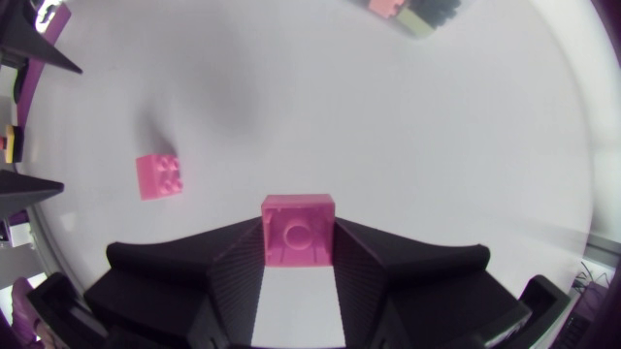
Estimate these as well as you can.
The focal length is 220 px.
Distance of the spot at pixel column 260, row 138 from the lens?
(A) 25.2 cm
(B) 15.5 cm
=> (B) 15.5 cm
Give me the range from the camera to the spot at pixel column 147, row 174.
(A) 12.6 cm
(B) 6.8 cm
(C) 23.4 cm
=> (A) 12.6 cm
Distance of the spot at pixel column 212, row 74 from the lens?
(A) 15.7 cm
(B) 69.1 cm
(C) 32.9 cm
=> (A) 15.7 cm
